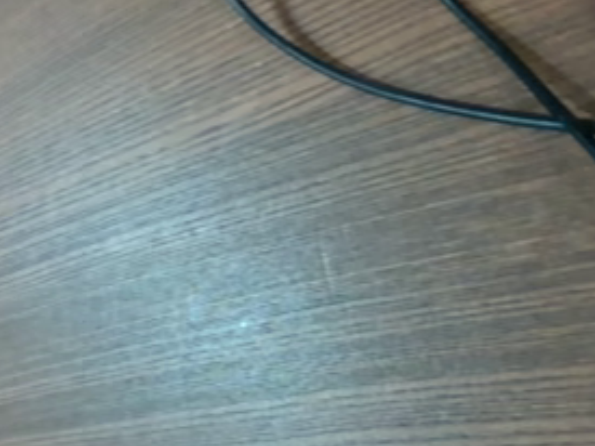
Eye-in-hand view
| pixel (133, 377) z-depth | 10 inches. |
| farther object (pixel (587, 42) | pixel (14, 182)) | Pixel (14, 182). |
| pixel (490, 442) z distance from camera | 7 inches. |
